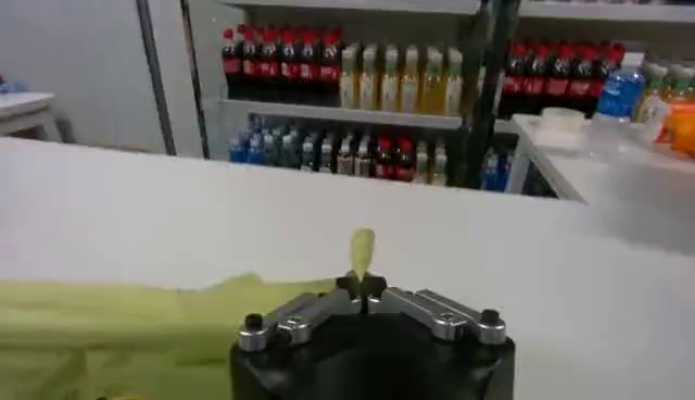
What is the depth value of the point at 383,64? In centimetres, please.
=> 125.2 cm
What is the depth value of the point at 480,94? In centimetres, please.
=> 107.8 cm
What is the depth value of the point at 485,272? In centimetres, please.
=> 39.7 cm
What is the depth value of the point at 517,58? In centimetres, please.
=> 114.8 cm
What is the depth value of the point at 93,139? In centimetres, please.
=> 216.7 cm
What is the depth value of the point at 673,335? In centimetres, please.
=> 32.6 cm
